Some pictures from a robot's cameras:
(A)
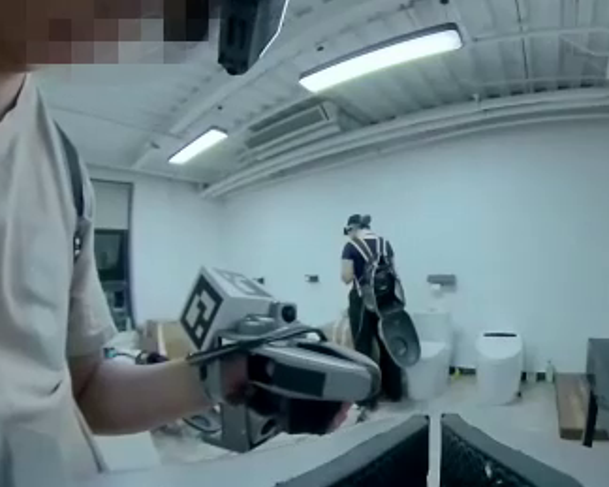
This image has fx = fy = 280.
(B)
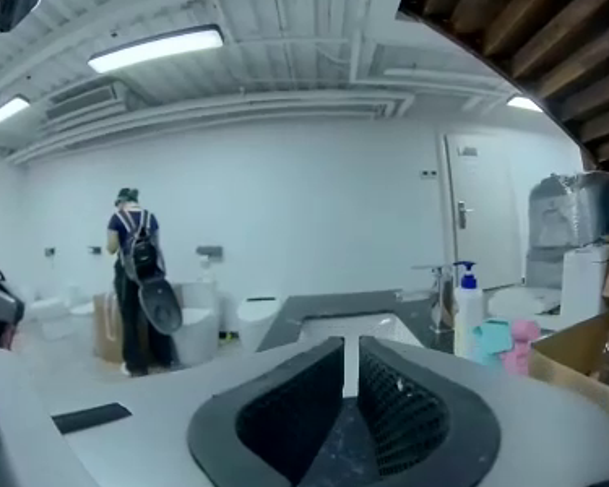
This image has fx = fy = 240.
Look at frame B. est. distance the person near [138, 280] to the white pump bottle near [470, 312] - 2.21 m.
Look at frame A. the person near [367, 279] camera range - 2.05 m.
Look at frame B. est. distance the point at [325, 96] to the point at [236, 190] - 1.39 m.
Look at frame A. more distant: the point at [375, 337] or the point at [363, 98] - The point at [363, 98].
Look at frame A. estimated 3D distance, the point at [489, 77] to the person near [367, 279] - 2.12 m.
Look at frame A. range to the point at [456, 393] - 2.00 m.
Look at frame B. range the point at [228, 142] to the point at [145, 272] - 1.65 m.
